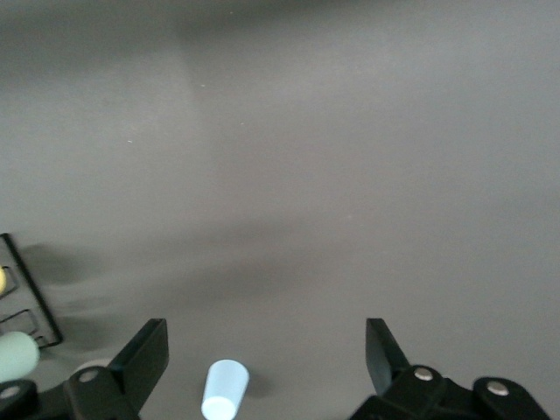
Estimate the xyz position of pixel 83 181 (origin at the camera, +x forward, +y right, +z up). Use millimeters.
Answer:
(559, -330, 50)

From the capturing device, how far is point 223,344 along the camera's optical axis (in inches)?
24.96

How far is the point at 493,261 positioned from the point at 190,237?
0.519m

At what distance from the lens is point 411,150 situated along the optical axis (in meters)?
0.529

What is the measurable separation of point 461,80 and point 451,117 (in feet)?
0.180

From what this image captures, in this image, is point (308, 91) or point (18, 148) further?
point (18, 148)

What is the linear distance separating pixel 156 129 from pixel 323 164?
0.270 metres

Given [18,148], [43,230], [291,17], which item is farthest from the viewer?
[43,230]

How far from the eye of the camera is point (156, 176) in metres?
0.553

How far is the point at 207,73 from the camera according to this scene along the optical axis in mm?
508

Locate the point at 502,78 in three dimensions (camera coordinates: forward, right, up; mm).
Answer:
(497, 327, 197)

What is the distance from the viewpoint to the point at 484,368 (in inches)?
24.85

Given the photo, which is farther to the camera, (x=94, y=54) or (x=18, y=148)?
(x=18, y=148)

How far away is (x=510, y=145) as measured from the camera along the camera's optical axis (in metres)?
0.522

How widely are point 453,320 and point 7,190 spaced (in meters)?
0.809

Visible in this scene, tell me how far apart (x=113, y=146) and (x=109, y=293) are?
26.7 centimetres

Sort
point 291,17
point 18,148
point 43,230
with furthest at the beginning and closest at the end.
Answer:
point 43,230, point 18,148, point 291,17

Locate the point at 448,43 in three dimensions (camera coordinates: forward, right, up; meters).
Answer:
(0.487, 0.241, 0.244)

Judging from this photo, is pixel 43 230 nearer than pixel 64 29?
No

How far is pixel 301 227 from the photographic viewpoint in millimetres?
569

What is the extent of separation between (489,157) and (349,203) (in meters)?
0.229

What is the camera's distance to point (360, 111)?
516 millimetres

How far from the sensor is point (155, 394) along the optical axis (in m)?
0.669
